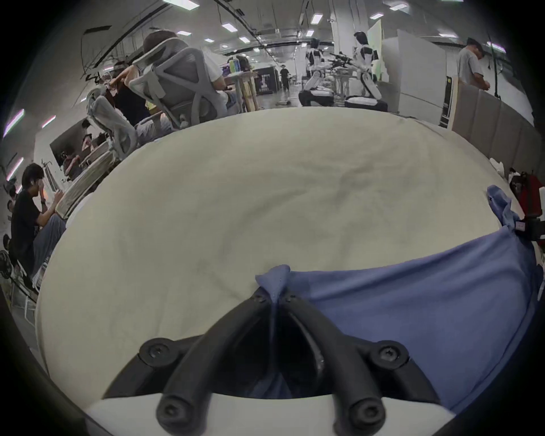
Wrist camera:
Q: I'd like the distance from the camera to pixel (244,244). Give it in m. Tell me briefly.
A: Measured from the camera, pixel (244,244) is 0.152 metres away.
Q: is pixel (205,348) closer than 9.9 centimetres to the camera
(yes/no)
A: yes
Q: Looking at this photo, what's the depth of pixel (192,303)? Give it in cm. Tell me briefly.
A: The estimated depth of pixel (192,303) from the camera is 11.6 centimetres.
